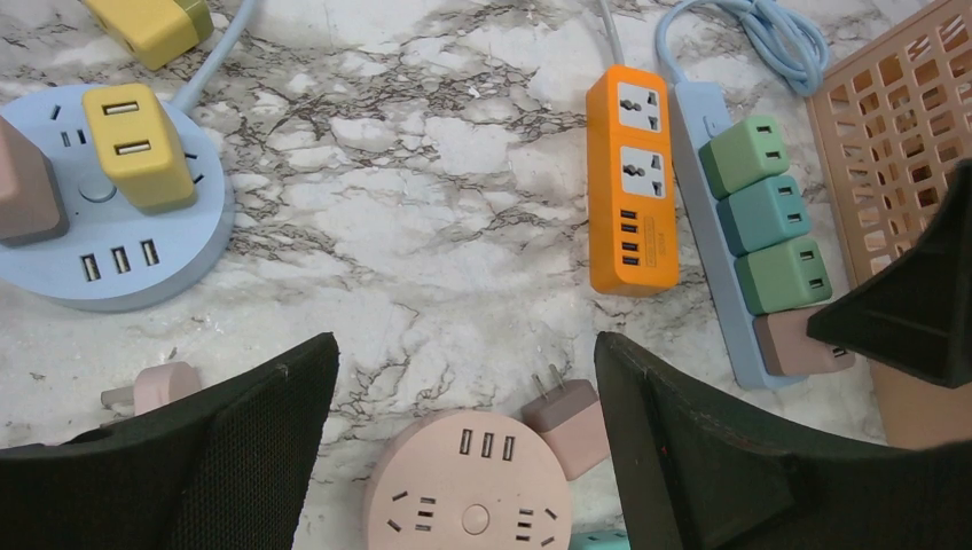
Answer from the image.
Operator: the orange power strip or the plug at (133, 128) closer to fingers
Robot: the plug
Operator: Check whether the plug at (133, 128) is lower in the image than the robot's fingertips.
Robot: no
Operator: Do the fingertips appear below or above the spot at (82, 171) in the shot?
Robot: below
